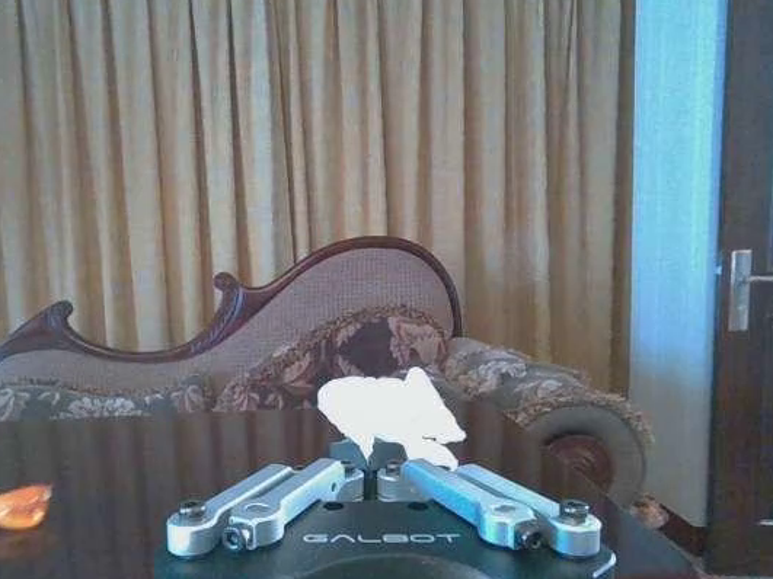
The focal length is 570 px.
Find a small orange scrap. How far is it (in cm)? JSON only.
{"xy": [18, 509], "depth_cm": 46.8}
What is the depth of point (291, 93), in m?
2.390
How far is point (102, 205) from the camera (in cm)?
236.8
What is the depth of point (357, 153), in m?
2.461
